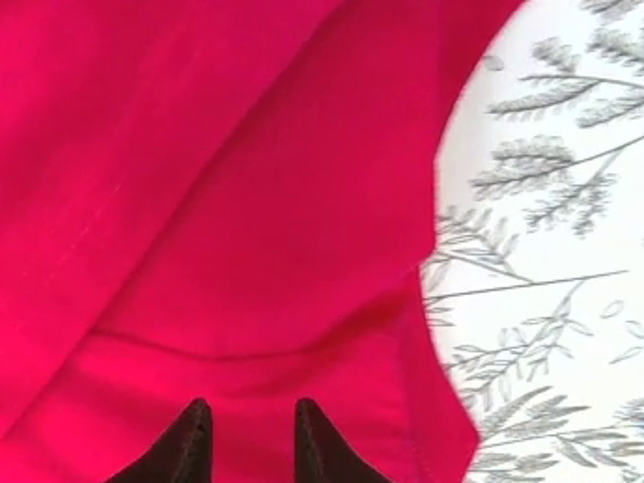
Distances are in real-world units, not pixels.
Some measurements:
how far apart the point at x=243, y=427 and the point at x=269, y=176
The Euclidean distance from the point at x=243, y=427 to the point at x=269, y=176 measures 0.075 meters.

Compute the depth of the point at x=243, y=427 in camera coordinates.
From the lens, the point at x=243, y=427 is about 0.209 meters away.

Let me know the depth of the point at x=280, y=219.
The point at x=280, y=219 sits 0.190 meters from the camera.

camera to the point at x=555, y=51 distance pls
The z-distance from the camera to the point at x=555, y=51 is 0.184 meters.

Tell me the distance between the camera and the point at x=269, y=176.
The estimated depth of the point at x=269, y=176 from the camera is 0.186 meters.

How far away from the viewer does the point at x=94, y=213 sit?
The picture puts the point at x=94, y=213 at a depth of 0.184 meters.

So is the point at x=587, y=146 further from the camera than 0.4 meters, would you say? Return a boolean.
false

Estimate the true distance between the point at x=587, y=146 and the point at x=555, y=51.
From the point at x=587, y=146 to the point at x=555, y=51 it is 0.025 meters.

